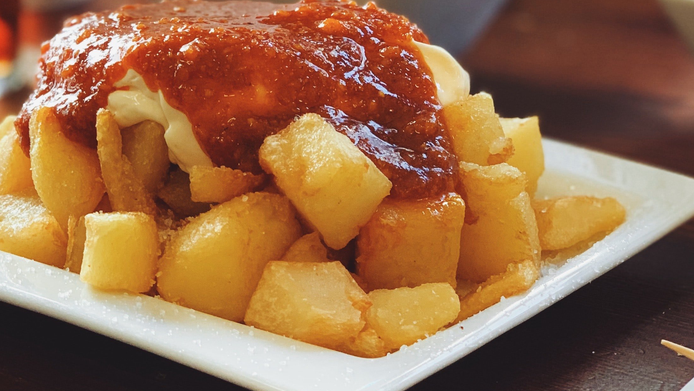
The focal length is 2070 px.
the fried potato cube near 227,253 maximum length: 41 millimeters
